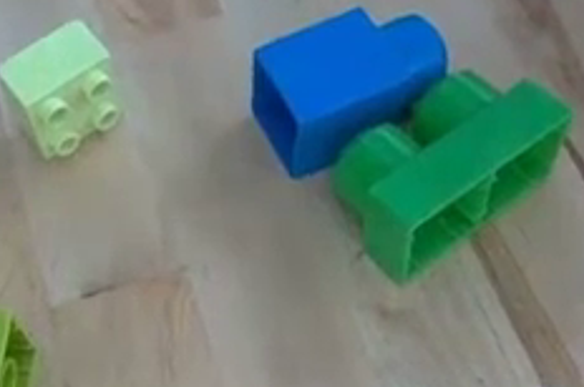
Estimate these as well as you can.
camera range to the blue brick near 348,71 (centimetres): 24.9
camera range to the small green brick near 56,81 (centimetres): 25.3
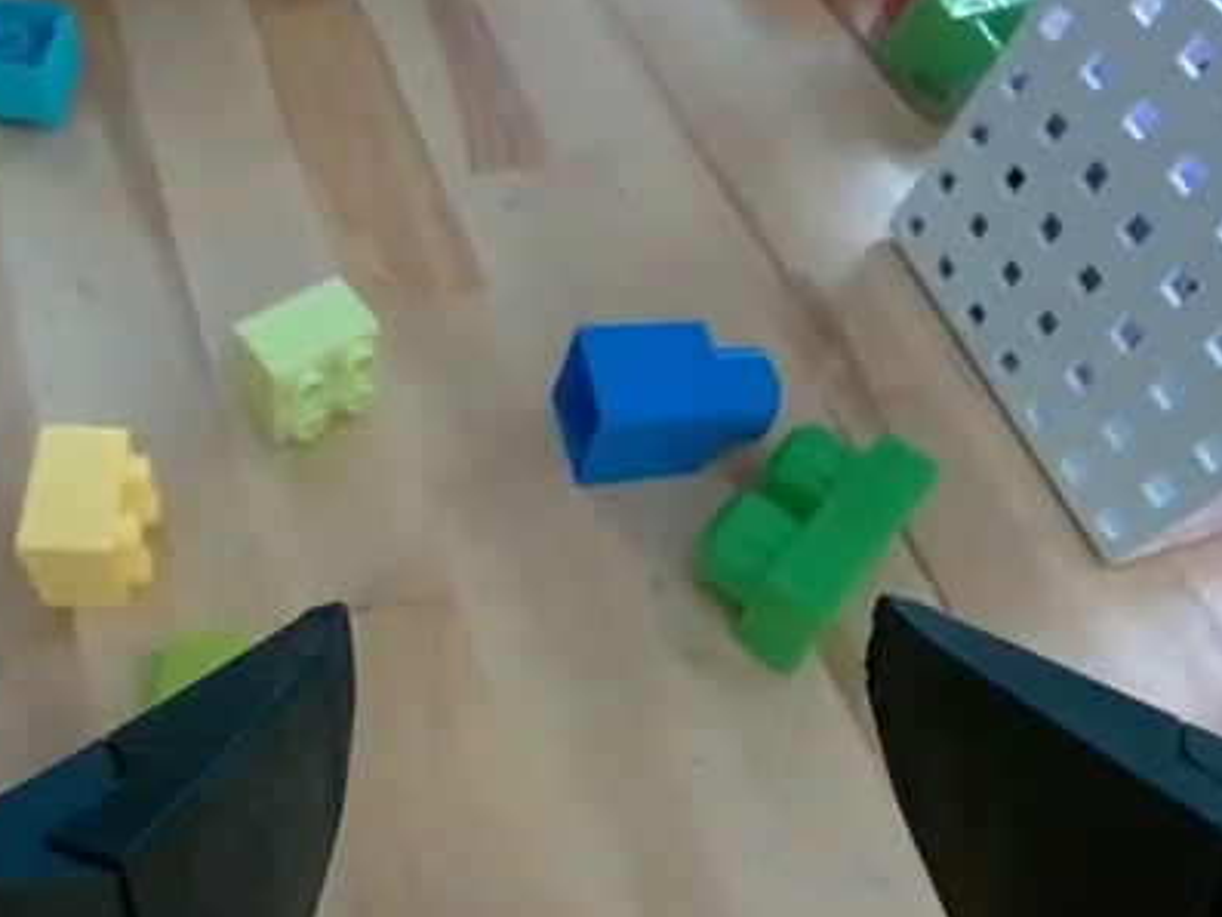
camera range to the green brick near 795,543 (centimetres): 24.9
camera range to the blue brick near 663,401 (centimetres): 26.3
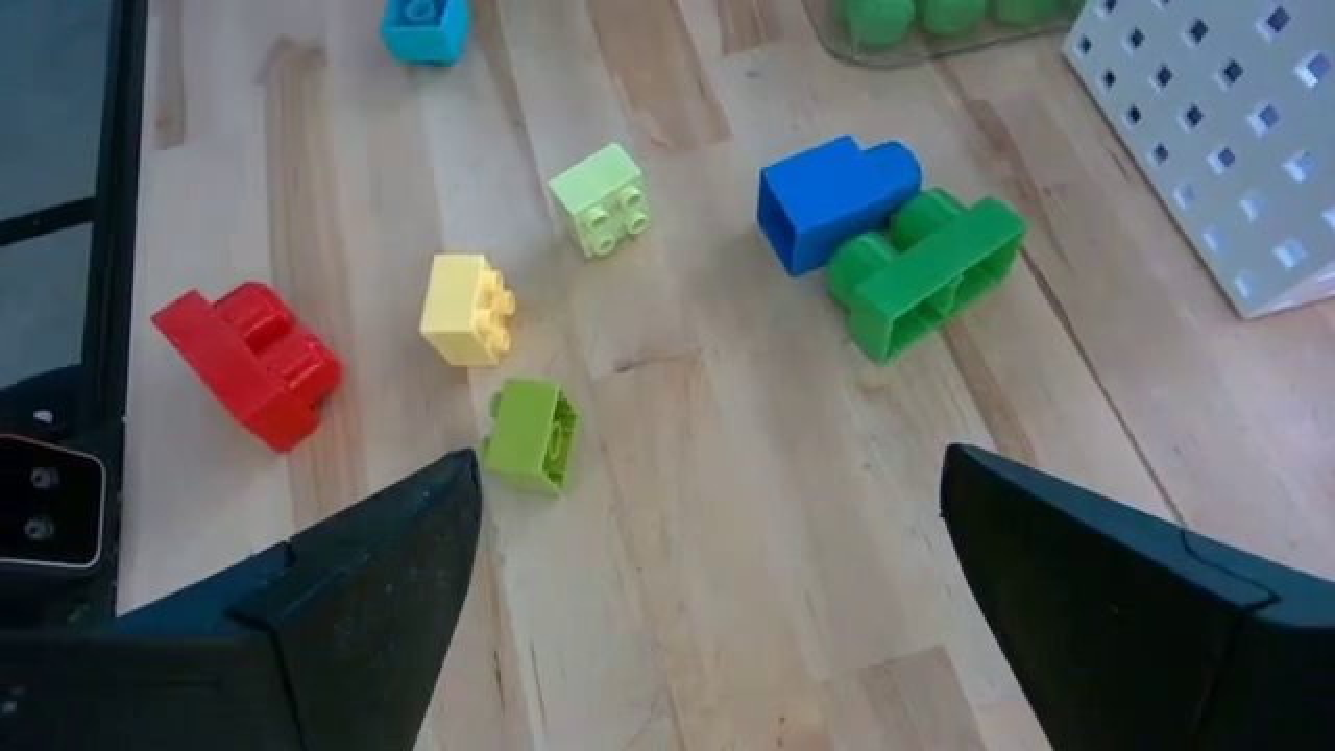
camera range to the green brick near 535,420 (centimetres): 22.3
camera range to the yellow brick near 470,301 (centimetres): 24.3
